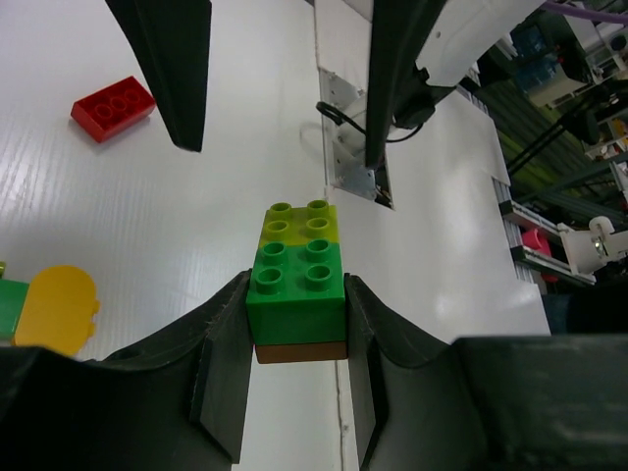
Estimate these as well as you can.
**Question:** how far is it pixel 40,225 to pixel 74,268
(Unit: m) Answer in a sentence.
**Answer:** A straight line from pixel 40,225 to pixel 74,268 would be 0.052 m long.

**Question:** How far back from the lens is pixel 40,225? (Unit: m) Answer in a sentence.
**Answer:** The estimated depth of pixel 40,225 from the camera is 0.279 m.

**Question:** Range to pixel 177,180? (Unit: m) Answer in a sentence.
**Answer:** By my estimate, pixel 177,180 is 0.363 m from the camera.

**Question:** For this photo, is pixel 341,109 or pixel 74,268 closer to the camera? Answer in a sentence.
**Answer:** Comparing pixel 341,109 with pixel 74,268, the nearer to the camera is pixel 74,268.

